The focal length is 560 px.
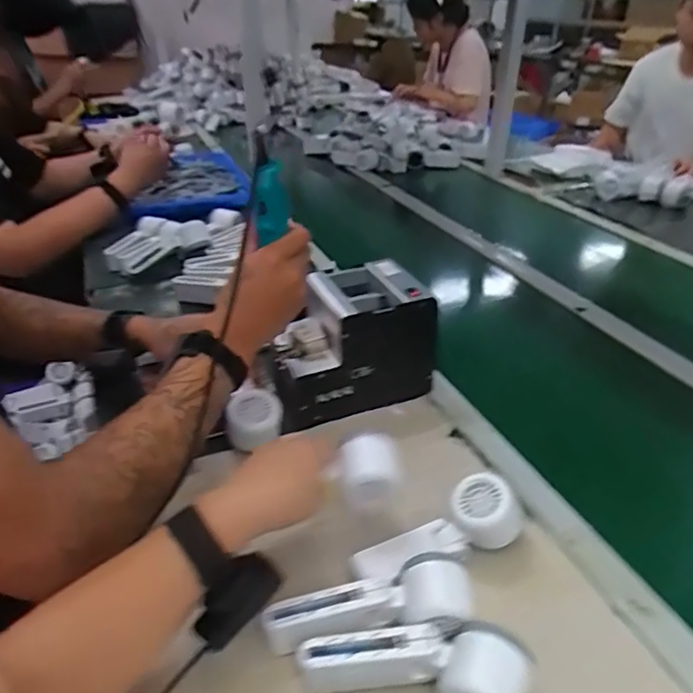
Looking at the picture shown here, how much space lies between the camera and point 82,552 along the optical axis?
1.361 feet

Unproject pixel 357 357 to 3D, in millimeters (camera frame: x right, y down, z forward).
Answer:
(13, 13, 647)

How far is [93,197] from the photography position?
3.374 ft

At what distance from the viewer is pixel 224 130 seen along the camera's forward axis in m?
1.82

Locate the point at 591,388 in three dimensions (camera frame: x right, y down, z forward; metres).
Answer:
(0.567, 0.097, 1.298)

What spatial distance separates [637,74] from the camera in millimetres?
1577

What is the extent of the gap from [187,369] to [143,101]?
171.7 centimetres

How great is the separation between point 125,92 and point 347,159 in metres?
0.94

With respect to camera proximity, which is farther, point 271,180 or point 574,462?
point 574,462

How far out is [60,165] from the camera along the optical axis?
1214 mm

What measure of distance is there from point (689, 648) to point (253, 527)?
0.36 metres

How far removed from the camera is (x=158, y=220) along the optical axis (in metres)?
1.04

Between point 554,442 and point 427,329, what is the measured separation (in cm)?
88.9

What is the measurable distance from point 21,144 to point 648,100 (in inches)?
62.87

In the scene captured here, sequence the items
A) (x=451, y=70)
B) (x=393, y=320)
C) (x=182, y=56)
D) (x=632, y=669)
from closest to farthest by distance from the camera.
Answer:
1. (x=632, y=669)
2. (x=393, y=320)
3. (x=182, y=56)
4. (x=451, y=70)

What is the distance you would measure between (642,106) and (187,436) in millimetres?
1630

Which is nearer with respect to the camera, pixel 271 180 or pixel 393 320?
pixel 271 180

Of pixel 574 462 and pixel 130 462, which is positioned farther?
pixel 574 462

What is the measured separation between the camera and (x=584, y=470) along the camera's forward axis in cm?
140.6

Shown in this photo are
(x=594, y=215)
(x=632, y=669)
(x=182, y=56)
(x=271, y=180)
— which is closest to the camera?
(x=632, y=669)

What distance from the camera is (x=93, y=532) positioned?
0.42m

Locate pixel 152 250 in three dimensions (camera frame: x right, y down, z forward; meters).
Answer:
(-0.330, -0.163, 0.953)

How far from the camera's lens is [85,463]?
1.394 ft
